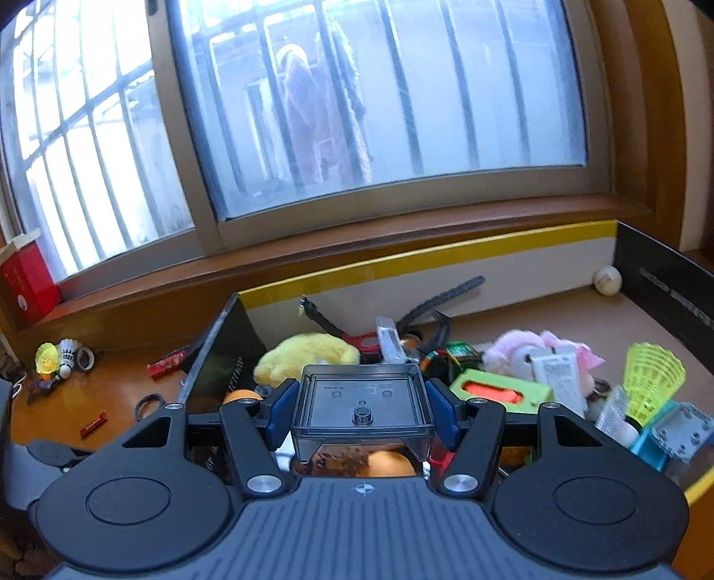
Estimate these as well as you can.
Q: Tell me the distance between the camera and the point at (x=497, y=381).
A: I'd say 0.211 meters.
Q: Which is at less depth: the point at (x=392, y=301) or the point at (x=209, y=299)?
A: The point at (x=392, y=301) is closest.
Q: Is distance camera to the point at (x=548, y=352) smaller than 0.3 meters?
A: yes
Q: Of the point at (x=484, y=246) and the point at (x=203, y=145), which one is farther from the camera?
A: the point at (x=203, y=145)
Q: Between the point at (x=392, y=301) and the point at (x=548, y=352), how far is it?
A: 0.192 meters
